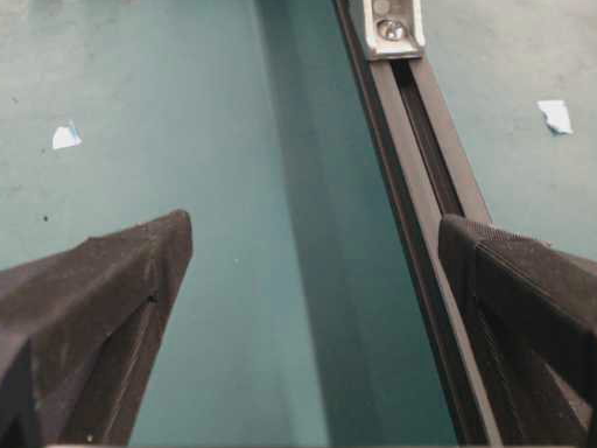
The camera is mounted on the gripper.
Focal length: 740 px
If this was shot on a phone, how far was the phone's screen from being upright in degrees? 51 deg
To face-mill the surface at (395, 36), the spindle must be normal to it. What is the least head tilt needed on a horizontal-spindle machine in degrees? 84 deg
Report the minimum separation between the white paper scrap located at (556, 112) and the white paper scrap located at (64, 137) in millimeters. 168 mm
